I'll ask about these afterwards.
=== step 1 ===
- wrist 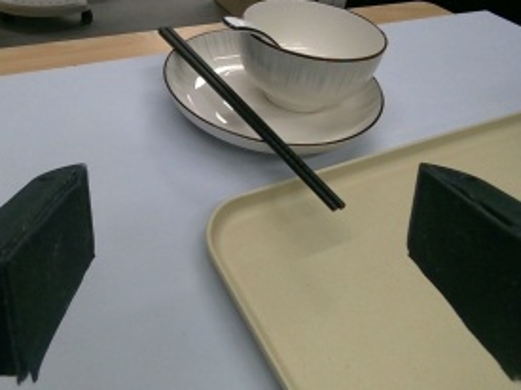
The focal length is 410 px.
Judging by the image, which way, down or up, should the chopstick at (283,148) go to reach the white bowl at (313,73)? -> up
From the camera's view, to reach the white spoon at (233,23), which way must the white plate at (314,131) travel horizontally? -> left
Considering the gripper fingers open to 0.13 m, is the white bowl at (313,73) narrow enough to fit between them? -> yes
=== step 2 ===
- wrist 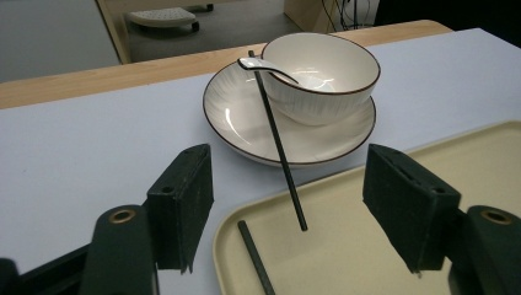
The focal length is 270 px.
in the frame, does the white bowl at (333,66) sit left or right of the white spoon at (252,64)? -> right
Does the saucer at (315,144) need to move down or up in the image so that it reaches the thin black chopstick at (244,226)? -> down
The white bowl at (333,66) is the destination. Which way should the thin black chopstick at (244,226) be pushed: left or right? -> right
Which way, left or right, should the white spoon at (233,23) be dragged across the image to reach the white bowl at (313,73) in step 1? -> right
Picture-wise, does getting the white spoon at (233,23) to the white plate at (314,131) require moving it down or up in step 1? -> down
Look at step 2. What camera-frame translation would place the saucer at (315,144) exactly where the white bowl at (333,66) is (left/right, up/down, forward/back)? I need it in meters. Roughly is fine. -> right 0.03 / up 0.09 / forward 0.03
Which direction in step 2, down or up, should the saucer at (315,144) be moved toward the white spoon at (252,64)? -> up
